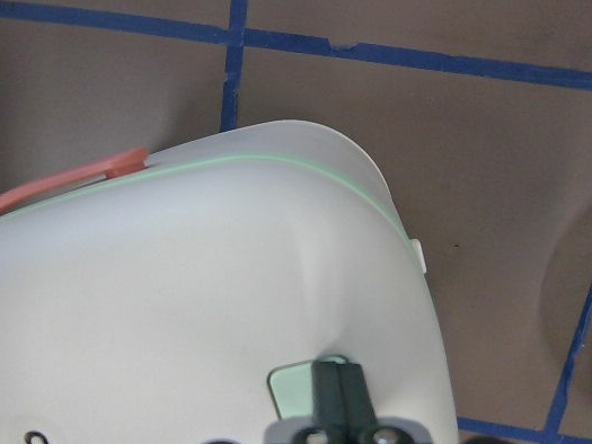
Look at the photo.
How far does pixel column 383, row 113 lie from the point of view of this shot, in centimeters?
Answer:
30.8 centimeters.
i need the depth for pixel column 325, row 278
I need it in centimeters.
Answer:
15.0 centimeters.
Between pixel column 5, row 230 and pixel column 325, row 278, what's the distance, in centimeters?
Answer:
10.7 centimeters.
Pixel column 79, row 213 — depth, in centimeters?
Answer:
16.7 centimeters.
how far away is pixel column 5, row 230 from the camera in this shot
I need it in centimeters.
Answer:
17.2 centimeters.
